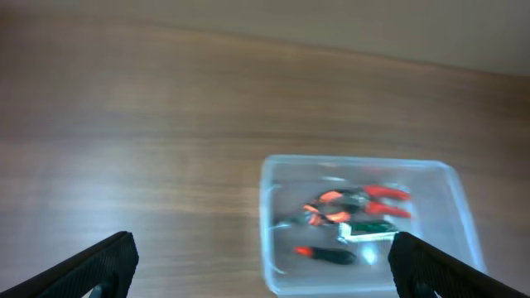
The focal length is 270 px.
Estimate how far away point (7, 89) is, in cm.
45.9
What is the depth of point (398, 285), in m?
0.09
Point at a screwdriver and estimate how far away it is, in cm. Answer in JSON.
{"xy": [337, 256], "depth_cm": 43.8}
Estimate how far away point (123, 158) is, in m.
0.45
